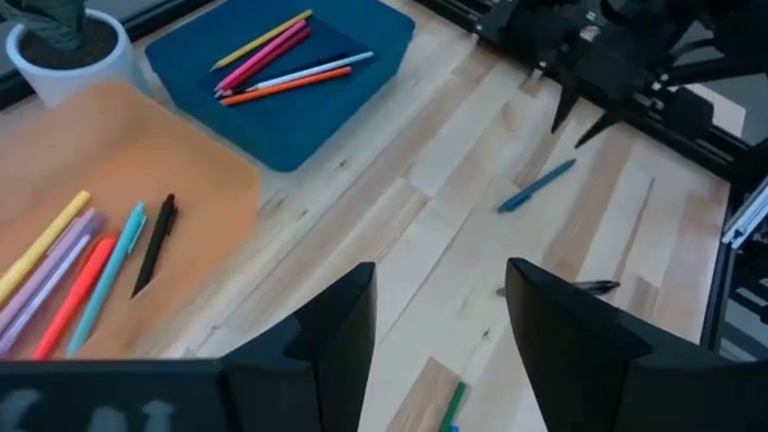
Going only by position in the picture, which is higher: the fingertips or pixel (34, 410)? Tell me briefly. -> In the picture, the fingertips appear higher than pixel (34, 410).
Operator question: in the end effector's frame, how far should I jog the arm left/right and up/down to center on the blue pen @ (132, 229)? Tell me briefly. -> It's 255 millimeters to the left and 91 millimeters down.
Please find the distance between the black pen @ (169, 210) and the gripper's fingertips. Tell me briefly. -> The fingertips are 362 millimeters from the black pen @ (169, 210).
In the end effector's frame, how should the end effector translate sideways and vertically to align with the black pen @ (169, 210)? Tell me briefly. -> It's 230 millimeters to the left and 81 millimeters down.
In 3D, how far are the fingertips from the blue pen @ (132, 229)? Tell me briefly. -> Roughly 366 millimeters.
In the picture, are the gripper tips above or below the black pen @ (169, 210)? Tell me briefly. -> The gripper tips appear below the black pen @ (169, 210) in the picture.
